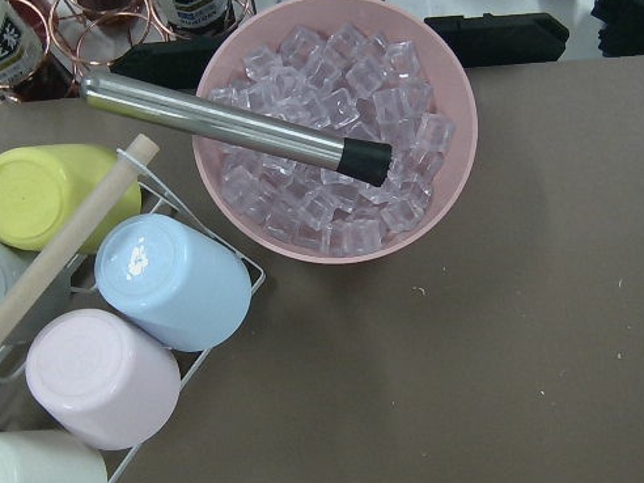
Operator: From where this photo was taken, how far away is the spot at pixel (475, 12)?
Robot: Looks like 657 millimetres.
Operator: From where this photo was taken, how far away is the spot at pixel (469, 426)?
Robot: Looks like 469 millimetres.
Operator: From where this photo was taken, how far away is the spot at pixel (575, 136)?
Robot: Looks like 515 millimetres.
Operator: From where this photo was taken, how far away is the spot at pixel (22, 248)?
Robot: Looks like 354 millimetres.
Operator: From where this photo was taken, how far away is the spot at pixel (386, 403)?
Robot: Looks like 474 millimetres.
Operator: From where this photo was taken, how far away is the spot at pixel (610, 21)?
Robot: Looks like 602 millimetres.
